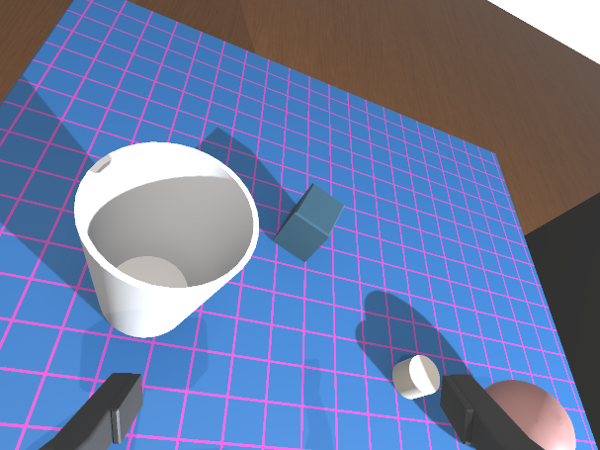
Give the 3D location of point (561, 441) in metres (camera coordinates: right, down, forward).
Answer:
(0.173, 0.143, 0.266)

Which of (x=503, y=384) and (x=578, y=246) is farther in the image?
(x=578, y=246)

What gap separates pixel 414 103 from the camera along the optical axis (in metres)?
2.428

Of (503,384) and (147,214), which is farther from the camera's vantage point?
(503,384)

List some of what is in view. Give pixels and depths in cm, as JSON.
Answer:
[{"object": "block", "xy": [309, 223], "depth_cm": 29.8}, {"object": "cup", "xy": [162, 232], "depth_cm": 25.7}, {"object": "cap", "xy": [416, 377], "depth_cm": 29.6}, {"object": "ball", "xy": [537, 415], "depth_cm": 27.1}]

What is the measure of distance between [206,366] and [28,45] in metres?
1.686

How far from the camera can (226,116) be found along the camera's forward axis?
38.4 centimetres

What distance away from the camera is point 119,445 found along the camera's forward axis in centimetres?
21.7

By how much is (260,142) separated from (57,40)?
195 millimetres

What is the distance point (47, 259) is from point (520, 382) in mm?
340

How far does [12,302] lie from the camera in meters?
0.230

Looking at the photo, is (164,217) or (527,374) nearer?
(164,217)

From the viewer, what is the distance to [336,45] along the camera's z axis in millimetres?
2396

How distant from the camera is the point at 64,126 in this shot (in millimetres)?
304

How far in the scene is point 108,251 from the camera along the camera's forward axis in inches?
9.30

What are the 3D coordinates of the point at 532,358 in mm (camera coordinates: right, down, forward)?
(224, 129, 389)

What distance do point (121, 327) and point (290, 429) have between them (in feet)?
0.411

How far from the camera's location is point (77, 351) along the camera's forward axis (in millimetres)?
231
